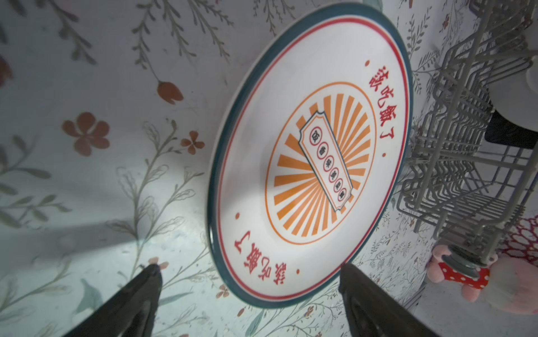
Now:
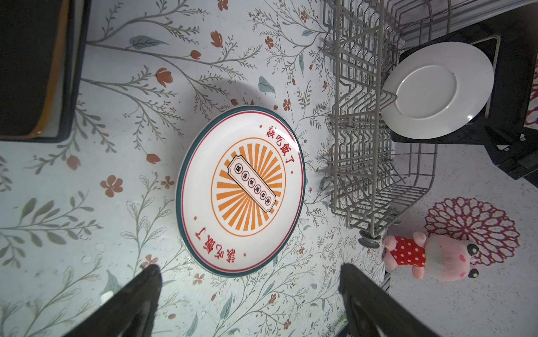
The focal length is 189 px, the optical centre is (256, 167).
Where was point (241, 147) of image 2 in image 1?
[328, 98]
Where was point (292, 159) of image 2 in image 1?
[390, 134]
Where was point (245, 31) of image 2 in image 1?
out of view
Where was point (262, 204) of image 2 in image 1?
[333, 199]
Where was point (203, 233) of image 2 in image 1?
[245, 241]
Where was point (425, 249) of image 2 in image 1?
[490, 271]
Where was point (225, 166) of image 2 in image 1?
[297, 129]
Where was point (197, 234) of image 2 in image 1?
[238, 243]
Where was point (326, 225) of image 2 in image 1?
[386, 228]
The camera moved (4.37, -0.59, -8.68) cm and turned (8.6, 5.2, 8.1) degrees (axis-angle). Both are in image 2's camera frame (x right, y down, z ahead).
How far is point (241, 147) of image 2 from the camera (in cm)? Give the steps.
Same point in image 1: (328, 98)
Lens distortion: small
With the camera's turn undone = (328, 98) rotated by (-8.6, -5.2, -8.1) degrees = (299, 123)
Disparity in x = 299 − 241 = 58 px
Pixels from centre = 299 − 256 = 43 px
Depth = (focal length × move right − pixels from centre × move ahead) ÷ disparity = (189 × 4.37 − 43 × (-8.68)) ÷ 58 = (825.93 − (-373.24)) ÷ 58 = 1199.17 ÷ 58 = 20.7 cm
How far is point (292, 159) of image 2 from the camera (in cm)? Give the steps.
Same point in image 1: (390, 134)
Lens distortion: small
With the camera's turn undone = (390, 134) rotated by (-8.6, -5.2, -8.1) degrees = (360, 148)
Disparity in x = 360 − 292 = 68 px
Pixels from centre = 360 − 256 = 104 px
Depth = (focal length × move right − pixels from centre × move ahead) ÷ disparity = (189 × 4.37 − 104 × (-8.68)) ÷ 68 = (825.93 − (-902.72)) ÷ 68 = 1728.65 ÷ 68 = 25.4 cm
